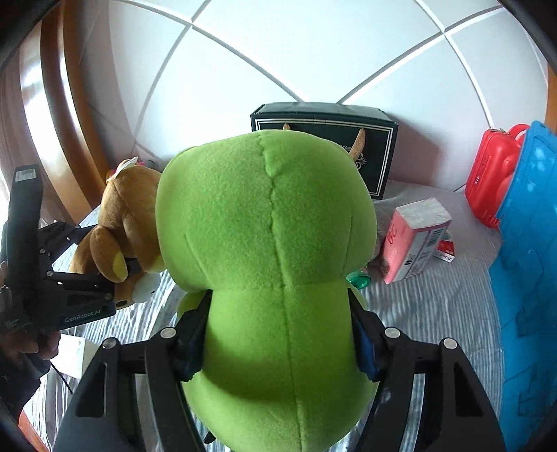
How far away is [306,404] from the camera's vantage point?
6.9cm

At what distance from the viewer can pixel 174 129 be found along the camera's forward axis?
517mm

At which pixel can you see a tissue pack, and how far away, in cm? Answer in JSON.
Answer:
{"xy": [414, 240], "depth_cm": 22.5}

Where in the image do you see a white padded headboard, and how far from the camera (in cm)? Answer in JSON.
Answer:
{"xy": [279, 52], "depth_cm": 34.5}

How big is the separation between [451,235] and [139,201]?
1.596ft

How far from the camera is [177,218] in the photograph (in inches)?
3.69

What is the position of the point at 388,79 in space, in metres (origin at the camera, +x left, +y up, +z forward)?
(-0.248, 0.349, 0.338)

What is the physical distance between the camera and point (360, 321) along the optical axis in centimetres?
9.1

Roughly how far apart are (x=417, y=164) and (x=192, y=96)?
624mm

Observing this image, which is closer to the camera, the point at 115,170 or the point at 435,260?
the point at 435,260

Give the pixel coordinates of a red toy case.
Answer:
(494,174)

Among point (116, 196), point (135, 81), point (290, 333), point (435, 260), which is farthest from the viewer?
point (135, 81)

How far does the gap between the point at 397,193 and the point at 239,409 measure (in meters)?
0.52

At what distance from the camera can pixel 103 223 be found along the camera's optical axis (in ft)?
0.43

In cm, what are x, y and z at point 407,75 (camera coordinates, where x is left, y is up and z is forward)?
(-29.3, 36.1, 31.5)

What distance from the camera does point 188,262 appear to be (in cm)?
9.6

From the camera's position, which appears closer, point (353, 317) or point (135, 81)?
point (353, 317)

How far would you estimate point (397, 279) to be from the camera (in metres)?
0.29

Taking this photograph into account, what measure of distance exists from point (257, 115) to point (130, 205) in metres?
0.31

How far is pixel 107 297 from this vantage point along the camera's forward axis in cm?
12.2
